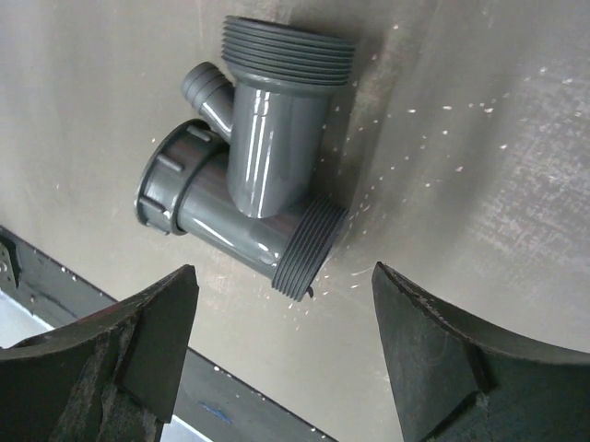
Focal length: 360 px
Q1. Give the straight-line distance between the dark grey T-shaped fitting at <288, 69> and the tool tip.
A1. 80 mm

